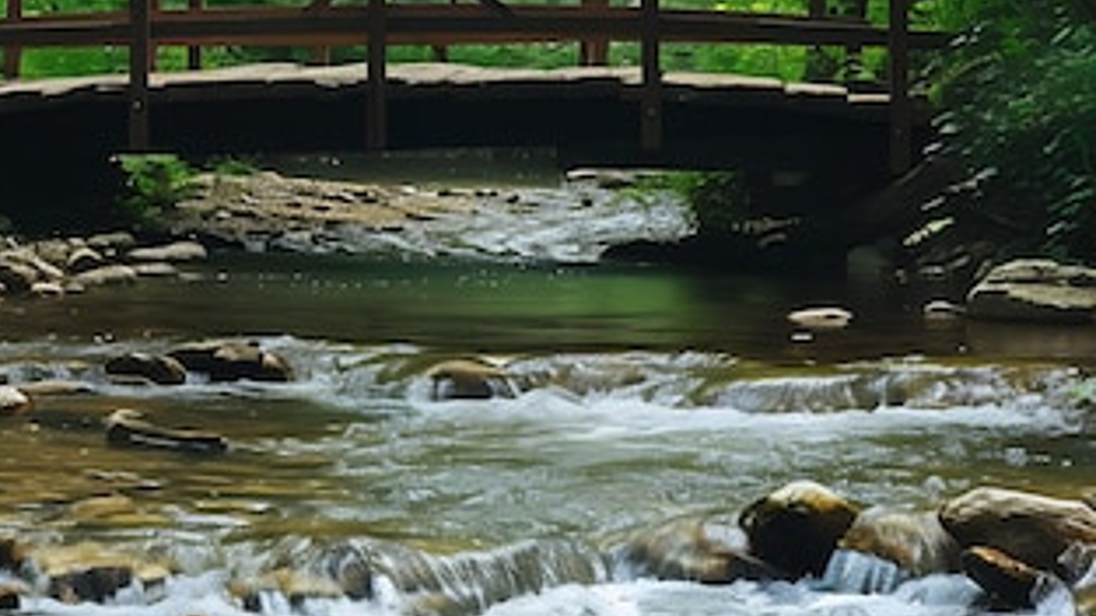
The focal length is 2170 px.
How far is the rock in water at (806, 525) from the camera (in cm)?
591.4
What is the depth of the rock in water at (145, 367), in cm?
925.8
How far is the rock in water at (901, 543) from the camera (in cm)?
585.2
